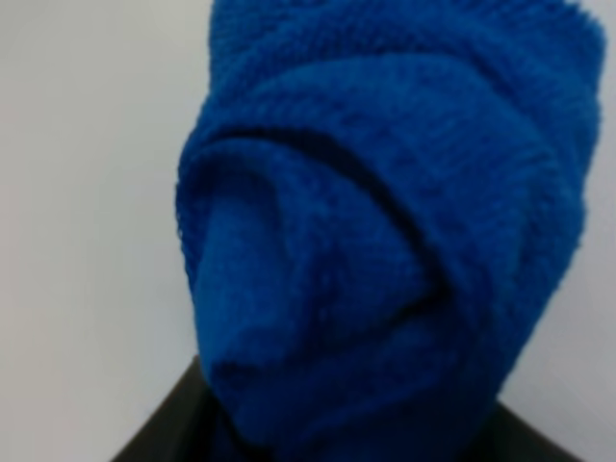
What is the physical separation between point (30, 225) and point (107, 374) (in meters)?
0.059

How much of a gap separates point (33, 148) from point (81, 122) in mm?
19

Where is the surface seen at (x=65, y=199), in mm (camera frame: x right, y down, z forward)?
(-79, -9, 194)

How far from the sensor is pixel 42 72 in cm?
18.3

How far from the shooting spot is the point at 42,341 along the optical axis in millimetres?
211

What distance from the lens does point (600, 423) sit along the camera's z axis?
183 mm

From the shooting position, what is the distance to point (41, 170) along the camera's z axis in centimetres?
19.2

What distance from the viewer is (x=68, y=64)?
0.181 m

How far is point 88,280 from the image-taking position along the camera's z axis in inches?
7.85

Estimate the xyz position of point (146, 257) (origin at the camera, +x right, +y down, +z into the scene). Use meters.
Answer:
(-0.053, 0.010, 0.193)

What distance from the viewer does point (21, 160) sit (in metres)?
0.192

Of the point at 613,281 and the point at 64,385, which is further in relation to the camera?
the point at 64,385

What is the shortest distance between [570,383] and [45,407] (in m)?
0.183

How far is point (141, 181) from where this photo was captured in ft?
0.616

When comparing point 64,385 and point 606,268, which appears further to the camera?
point 64,385

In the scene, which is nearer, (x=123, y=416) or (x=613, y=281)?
(x=613, y=281)

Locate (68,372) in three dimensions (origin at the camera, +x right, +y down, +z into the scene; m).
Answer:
(-0.086, 0.052, 0.213)

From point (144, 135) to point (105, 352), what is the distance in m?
0.079

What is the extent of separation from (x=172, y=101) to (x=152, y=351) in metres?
0.086

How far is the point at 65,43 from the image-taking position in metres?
0.179
